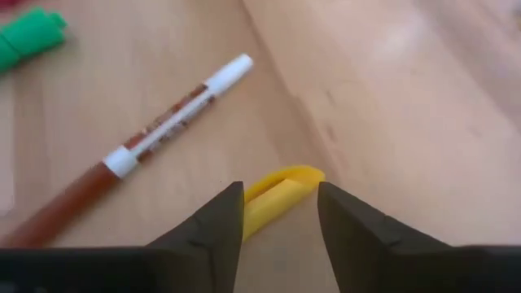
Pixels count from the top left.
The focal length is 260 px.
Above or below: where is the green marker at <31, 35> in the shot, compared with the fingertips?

Above.

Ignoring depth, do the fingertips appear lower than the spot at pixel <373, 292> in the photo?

No.

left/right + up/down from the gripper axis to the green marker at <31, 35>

Left 13.0 cm, then up 6.3 cm.

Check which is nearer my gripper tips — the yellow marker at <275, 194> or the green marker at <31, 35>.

The yellow marker.

